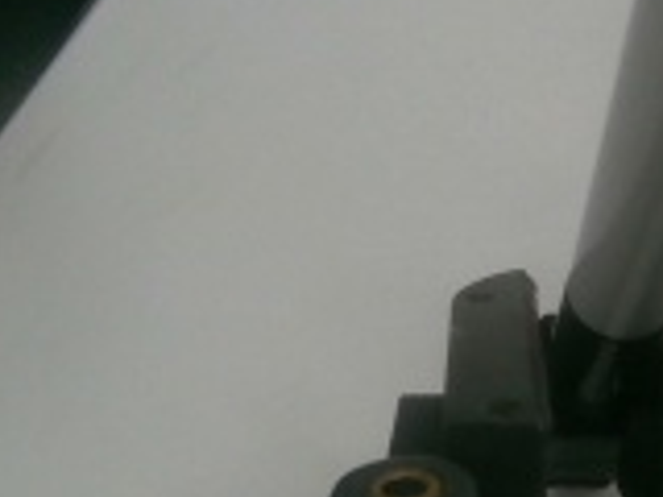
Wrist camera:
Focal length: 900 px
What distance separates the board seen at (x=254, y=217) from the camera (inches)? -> About 7 inches
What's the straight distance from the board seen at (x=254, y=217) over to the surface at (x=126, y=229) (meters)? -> About 0.03 meters
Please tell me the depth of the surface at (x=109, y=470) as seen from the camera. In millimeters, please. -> About 175 millimeters
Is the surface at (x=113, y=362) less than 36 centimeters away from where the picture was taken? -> Yes
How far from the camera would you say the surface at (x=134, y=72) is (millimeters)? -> About 219 millimeters
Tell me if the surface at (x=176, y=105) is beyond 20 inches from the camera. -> No
